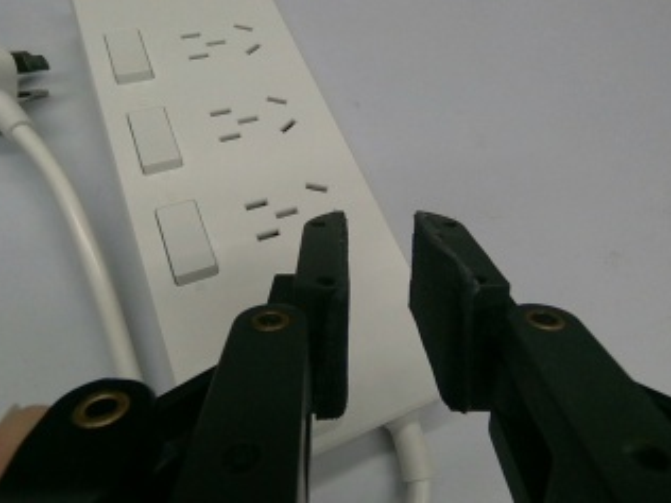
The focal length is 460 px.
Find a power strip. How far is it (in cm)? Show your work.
Pixel: (234, 158)
Opposite edges: (134, 236), (367, 185)
Apparent size = √((367 - 134)² + (236 - 185)²) = 239 px
Actual size ≈ 8.3 cm
Depth = focal length · actual size / apparent size = 460 · 8.3 / 239 = 16.0 cm
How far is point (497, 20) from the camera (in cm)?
27.5
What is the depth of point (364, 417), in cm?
13.8
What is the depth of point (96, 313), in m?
0.161
